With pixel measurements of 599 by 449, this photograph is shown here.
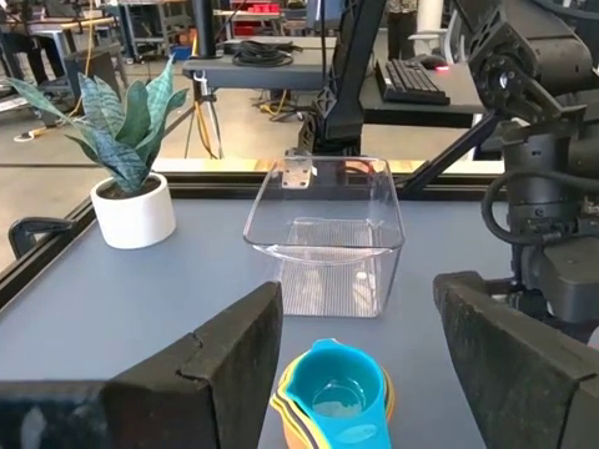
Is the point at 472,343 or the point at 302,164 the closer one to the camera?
the point at 472,343

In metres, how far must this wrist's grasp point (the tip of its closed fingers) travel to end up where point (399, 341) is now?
0.316

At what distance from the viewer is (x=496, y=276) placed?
475 mm

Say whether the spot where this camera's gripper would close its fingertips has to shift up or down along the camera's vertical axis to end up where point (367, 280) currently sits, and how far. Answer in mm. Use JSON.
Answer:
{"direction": "down", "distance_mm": 34}

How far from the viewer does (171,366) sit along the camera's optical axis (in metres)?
0.064

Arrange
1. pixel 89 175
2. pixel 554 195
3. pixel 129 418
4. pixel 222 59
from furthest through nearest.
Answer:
1. pixel 89 175
2. pixel 222 59
3. pixel 554 195
4. pixel 129 418

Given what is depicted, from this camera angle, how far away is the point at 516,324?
75 millimetres

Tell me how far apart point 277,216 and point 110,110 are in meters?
0.246

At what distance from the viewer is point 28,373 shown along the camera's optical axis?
0.386 meters

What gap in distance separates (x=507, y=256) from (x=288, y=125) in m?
3.231

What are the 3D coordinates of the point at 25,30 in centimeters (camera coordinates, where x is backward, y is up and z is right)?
(-371.8, 171.3, -241.1)

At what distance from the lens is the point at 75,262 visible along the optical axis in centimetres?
53.8

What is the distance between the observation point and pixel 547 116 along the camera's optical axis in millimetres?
268

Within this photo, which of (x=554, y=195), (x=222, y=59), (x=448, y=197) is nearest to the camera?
(x=554, y=195)

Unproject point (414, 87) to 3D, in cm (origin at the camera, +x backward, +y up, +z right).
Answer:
(-97.0, 33.4, 28.3)

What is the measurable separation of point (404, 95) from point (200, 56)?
1.744 ft

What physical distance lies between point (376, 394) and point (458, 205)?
0.424 m

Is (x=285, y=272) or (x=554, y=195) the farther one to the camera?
(x=285, y=272)

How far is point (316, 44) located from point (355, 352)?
1.071 m

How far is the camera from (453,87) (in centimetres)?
106.5

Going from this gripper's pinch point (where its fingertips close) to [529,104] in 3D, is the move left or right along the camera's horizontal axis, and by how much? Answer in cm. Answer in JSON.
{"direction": "right", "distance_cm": 14.5}

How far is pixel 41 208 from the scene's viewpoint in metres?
2.465

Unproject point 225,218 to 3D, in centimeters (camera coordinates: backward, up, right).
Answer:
(-62.4, 0.8, -11.2)

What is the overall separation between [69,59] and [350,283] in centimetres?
415.3

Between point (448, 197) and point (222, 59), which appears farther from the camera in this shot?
point (222, 59)

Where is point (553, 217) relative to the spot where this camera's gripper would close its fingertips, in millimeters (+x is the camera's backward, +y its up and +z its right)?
(-164, 25, 162)

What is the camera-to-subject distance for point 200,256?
0.540 m
